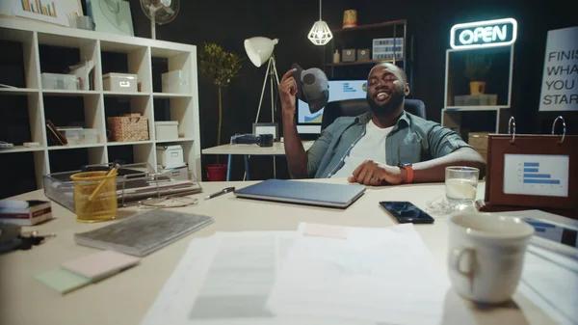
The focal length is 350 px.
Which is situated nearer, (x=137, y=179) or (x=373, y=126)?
(x=137, y=179)

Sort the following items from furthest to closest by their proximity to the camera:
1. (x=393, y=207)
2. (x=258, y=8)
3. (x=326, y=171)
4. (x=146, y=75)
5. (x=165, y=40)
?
(x=258, y=8) > (x=165, y=40) > (x=146, y=75) > (x=326, y=171) > (x=393, y=207)

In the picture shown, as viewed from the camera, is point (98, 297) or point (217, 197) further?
point (217, 197)

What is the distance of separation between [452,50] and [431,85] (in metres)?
0.67

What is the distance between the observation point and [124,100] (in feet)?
10.0

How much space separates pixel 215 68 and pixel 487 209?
3155mm

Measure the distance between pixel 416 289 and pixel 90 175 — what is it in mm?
751

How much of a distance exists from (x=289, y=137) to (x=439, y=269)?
1365 mm

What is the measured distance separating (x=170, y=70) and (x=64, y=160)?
1.21 metres

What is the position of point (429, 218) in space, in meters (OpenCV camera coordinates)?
(0.30, 0.12, 0.76)

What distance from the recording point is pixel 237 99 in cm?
416

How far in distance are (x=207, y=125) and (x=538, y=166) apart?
3.45 meters

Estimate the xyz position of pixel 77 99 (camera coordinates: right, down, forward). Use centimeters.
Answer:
(-168, -50, 278)

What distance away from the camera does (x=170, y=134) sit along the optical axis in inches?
120

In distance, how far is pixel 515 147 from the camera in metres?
0.80

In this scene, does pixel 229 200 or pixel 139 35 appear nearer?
pixel 229 200

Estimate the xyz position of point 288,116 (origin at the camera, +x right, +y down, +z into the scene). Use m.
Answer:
(0.00, -0.24, 1.85)

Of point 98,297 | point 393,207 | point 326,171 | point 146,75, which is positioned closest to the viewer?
point 98,297

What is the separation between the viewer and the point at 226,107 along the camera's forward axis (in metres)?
4.05

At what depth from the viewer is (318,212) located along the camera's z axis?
0.84 m

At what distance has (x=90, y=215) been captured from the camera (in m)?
0.78

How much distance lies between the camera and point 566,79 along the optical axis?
314cm

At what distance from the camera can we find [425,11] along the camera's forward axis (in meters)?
4.04
